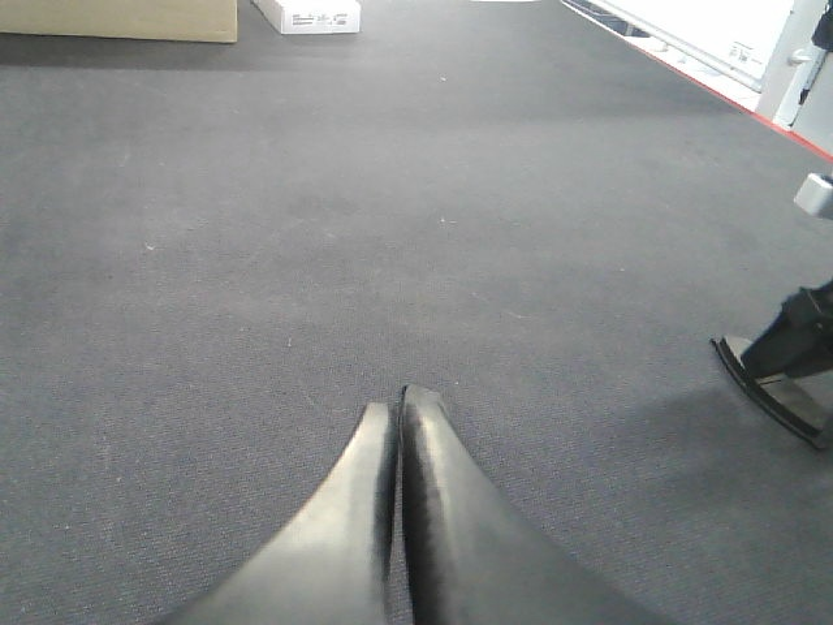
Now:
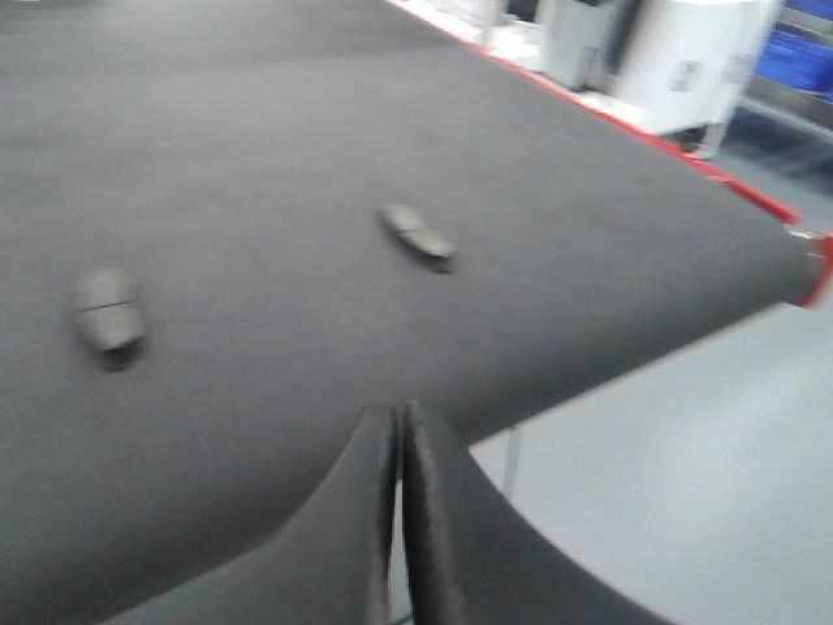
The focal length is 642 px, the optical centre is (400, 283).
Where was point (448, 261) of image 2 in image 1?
[823, 435]
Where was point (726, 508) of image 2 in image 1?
out of view
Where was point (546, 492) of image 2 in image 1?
out of view
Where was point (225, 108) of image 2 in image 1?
[501, 178]
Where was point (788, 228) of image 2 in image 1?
out of view
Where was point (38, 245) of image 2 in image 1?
[341, 344]
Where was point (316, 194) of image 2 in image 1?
[631, 307]
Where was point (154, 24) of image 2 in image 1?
[409, 68]
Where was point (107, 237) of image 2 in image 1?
[411, 342]
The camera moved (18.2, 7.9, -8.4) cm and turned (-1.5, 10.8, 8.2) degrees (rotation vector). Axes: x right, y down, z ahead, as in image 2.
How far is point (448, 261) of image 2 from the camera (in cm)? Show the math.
In image 1: (823, 435)
Lens distortion: small
With the camera's turn undone = (823, 435) rotated by (1.5, -10.8, -8.2) degrees = (680, 356)
Disparity in x = 680 − 448 = 232 px
Pixels from centre = 680 − 400 = 280 px
Depth = (focal length × move right − pixels from centre × move ahead) / disparity = (642 × 18.2 − 280 × (-8.4)) / 232 = (11684.4 − (-2352)) / 232 = 14036.4 / 232 = 60.5 cm
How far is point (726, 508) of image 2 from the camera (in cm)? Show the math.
In image 1: out of view, so can't triangulate
Estimated depth ≈ 135.0 cm
